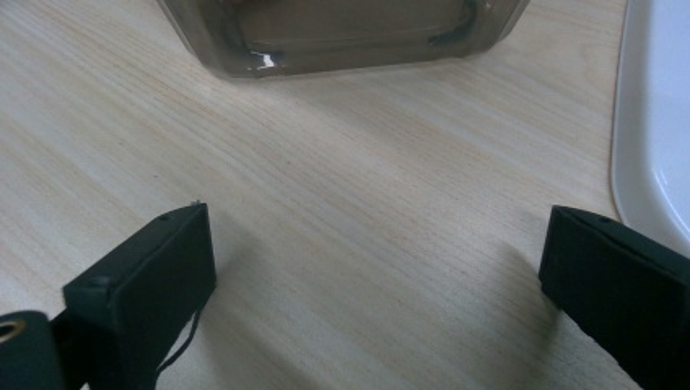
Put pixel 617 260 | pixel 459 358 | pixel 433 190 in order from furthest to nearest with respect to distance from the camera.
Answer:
pixel 433 190, pixel 459 358, pixel 617 260

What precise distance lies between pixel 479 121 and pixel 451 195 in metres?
0.03

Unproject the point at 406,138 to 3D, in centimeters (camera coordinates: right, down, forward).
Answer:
(2.1, -1.9, 12.0)

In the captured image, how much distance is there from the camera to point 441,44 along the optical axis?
13.8 centimetres

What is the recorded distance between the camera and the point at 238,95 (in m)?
0.13

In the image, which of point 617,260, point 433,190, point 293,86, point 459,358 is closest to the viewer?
point 617,260

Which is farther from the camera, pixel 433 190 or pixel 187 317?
pixel 433 190

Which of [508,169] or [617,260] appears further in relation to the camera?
[508,169]

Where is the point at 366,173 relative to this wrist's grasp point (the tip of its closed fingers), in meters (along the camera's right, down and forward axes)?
(-0.002, -0.014, 0.002)

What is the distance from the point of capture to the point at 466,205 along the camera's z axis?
0.357 ft

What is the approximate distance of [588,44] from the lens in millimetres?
141

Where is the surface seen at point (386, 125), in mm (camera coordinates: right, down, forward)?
(15, -24, 123)

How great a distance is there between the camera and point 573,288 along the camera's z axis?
7.5 centimetres

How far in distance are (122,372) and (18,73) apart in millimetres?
142

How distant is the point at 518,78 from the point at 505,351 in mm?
97

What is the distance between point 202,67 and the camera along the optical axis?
13.6cm

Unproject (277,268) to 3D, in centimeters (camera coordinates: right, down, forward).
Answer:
(-1.9, 2.1, 10.0)

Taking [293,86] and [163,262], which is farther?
[293,86]

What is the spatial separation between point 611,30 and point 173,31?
18.1cm

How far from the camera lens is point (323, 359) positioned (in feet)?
0.29

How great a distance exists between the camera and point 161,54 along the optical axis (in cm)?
14.0

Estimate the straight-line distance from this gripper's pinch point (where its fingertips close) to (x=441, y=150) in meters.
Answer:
0.03

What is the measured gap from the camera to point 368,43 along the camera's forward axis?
139 millimetres

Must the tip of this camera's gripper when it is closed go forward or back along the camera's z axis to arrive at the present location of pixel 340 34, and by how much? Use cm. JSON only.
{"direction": "forward", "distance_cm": 3.0}

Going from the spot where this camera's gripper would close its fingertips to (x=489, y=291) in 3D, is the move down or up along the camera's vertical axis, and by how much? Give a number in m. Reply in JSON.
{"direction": "down", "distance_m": 0.020}

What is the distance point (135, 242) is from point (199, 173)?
5.2cm

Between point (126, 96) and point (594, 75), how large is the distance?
17.6 cm
